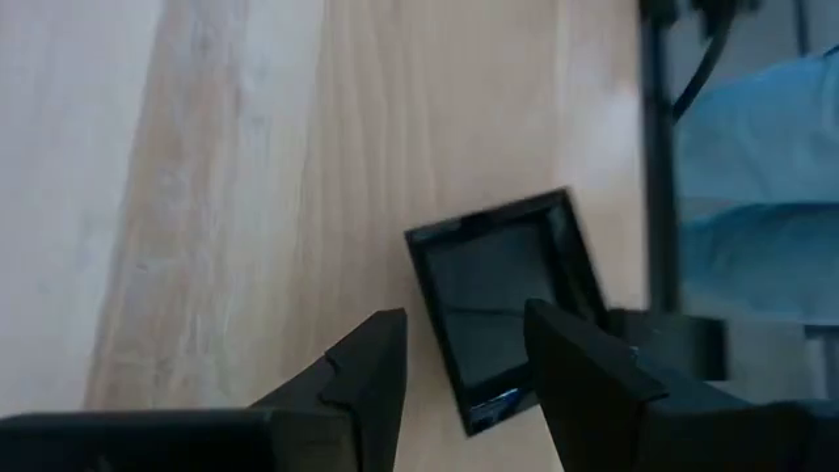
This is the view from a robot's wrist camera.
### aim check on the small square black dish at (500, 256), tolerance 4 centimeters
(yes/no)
yes

